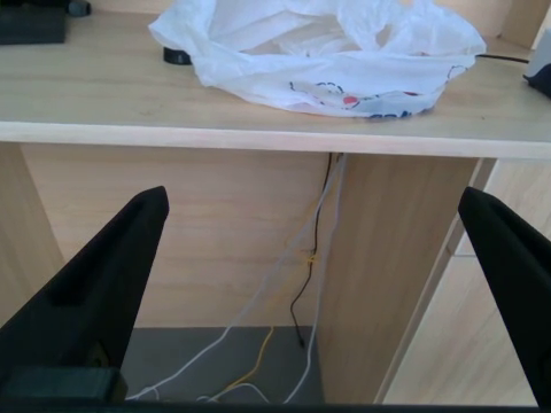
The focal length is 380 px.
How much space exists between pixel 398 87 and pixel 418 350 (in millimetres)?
386

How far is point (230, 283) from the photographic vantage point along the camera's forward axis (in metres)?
1.13

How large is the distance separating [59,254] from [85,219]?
13.6 centimetres

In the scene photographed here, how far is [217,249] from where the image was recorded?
1.05m

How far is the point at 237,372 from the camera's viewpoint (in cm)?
113.3

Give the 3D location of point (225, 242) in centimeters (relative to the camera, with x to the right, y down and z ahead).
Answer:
(-13.7, 10.0, 103.3)

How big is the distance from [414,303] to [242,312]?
2.584 feet

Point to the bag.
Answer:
(312,52)

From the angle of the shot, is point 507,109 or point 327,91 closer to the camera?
point 327,91

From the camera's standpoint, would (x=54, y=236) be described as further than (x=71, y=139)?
Yes

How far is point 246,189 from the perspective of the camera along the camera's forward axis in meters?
0.93

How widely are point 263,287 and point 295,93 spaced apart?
854 mm

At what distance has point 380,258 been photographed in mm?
645

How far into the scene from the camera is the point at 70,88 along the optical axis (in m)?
0.40

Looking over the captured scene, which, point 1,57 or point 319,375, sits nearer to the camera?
point 1,57

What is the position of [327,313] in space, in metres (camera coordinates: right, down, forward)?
(0.145, 0.298, 1.029)

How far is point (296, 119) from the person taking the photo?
371 mm

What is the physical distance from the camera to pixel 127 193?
3.040 ft
